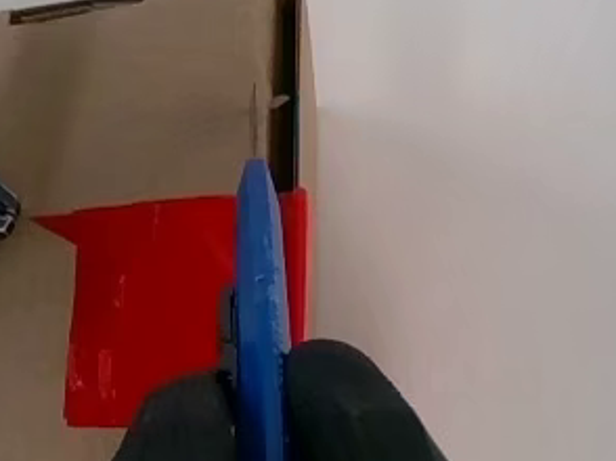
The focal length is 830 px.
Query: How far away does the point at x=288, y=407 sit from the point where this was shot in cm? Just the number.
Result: 7.9
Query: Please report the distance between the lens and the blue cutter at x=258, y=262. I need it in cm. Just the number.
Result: 9.9
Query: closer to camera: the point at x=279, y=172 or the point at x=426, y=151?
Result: point at x=279, y=172
